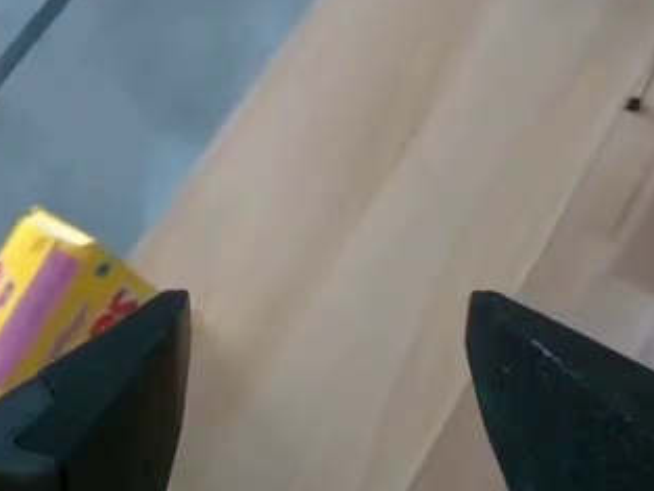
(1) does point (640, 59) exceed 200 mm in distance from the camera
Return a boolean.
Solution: True
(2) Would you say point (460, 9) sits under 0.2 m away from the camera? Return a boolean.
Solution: False
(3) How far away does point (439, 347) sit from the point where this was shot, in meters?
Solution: 0.340 m from the camera.
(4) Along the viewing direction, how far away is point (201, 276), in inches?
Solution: Approximately 14.7 in.
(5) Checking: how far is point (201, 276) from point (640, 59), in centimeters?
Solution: Straight line: 26.8 cm.
